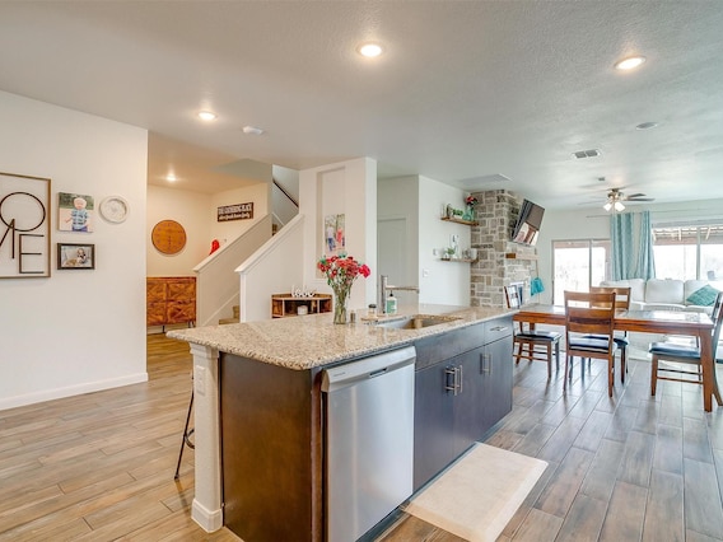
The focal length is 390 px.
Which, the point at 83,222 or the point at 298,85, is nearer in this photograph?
the point at 298,85

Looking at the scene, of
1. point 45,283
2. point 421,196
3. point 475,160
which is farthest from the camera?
point 421,196

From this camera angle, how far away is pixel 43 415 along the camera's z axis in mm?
3124

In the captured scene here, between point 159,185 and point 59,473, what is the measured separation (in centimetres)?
583

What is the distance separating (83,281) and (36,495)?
2.06m

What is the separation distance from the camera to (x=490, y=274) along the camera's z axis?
273 inches

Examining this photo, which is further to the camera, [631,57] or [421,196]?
[421,196]

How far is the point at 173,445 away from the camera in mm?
2633

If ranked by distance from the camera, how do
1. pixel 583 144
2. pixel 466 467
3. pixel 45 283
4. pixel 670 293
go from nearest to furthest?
pixel 466 467 → pixel 45 283 → pixel 583 144 → pixel 670 293

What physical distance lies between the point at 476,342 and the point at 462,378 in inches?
11.6

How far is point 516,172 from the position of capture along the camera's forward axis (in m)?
5.51

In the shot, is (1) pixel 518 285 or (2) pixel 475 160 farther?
(1) pixel 518 285

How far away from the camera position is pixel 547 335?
14.8 feet

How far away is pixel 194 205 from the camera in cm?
772

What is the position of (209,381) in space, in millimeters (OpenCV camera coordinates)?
(-730, 529, 1865)

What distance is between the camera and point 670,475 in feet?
7.76

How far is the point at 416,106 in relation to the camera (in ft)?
10.8

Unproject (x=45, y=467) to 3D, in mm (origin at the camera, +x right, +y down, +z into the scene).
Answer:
(-1918, 1193, 2356)

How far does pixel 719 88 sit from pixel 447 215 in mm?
3714

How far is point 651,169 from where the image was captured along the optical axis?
5.22 m

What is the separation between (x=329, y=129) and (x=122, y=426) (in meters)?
3.14

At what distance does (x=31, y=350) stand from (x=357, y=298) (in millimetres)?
3251

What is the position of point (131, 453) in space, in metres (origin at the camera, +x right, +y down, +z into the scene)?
(-1.50, 1.19, 2.54)
